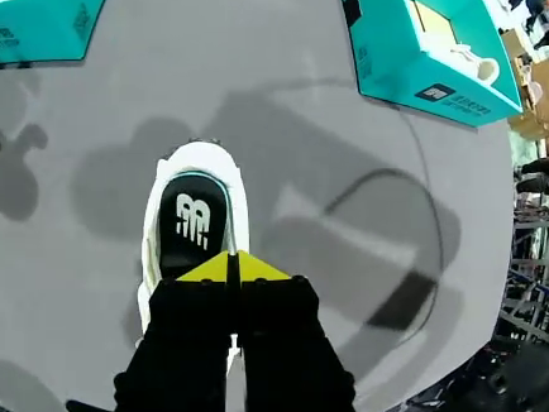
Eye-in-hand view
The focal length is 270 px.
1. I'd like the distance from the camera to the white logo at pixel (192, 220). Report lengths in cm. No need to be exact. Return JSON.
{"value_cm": 22}
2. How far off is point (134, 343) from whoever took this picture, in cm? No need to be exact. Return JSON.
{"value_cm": 27}
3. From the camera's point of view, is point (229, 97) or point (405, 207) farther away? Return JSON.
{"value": "point (405, 207)"}
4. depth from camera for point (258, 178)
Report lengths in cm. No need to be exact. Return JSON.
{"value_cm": 32}
